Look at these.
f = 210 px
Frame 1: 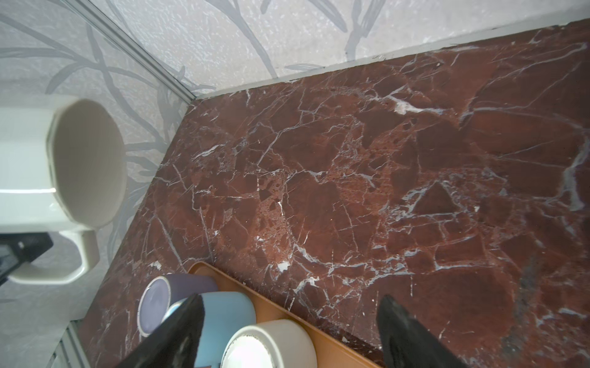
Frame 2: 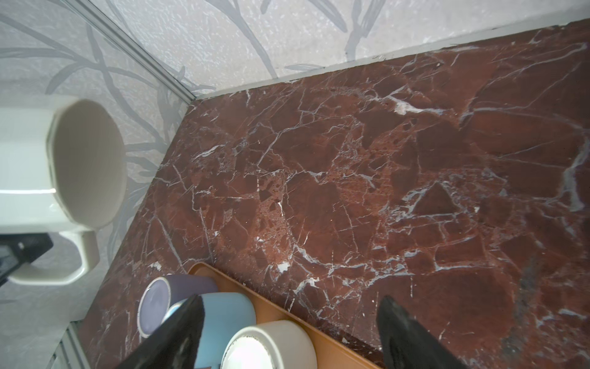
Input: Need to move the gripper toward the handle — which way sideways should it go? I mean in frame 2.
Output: left
